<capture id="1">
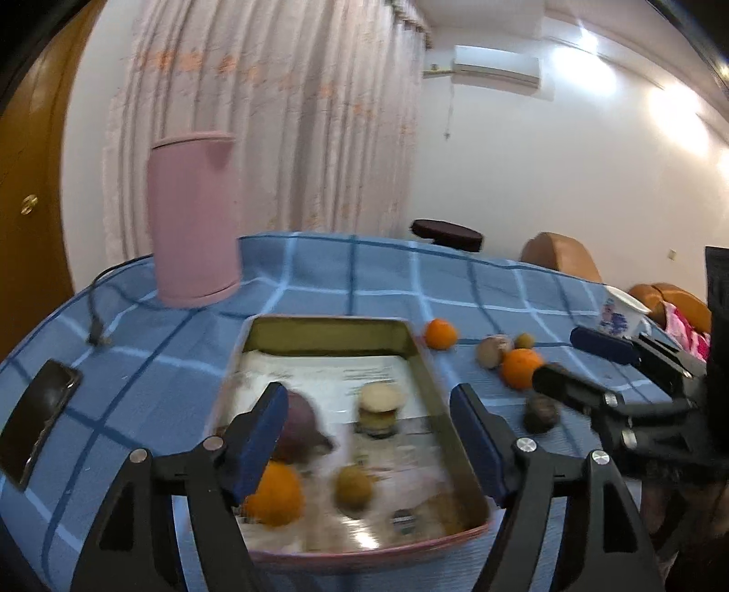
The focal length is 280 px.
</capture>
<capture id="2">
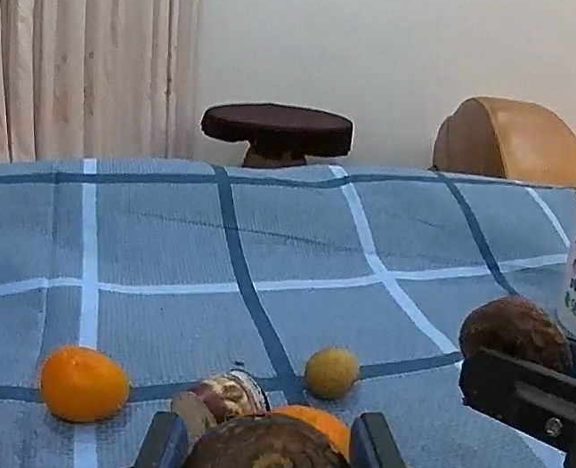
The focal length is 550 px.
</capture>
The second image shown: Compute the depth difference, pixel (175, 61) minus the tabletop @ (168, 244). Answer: 195.5 centimetres.
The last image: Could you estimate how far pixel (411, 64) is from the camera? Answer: 244.2 centimetres.
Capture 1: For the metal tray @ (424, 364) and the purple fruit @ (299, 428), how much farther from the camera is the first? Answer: 6.2 centimetres.
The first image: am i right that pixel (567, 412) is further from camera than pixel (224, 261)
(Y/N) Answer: N.
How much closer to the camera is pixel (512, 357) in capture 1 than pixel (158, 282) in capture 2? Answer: 9.6 centimetres.
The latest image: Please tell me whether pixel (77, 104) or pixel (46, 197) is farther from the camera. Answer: Pixel (77, 104).
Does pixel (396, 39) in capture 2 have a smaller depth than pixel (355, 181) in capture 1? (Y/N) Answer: N.
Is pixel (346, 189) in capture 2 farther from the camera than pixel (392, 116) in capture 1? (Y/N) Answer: N.
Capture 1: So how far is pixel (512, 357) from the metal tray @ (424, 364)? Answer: 11.3 centimetres.
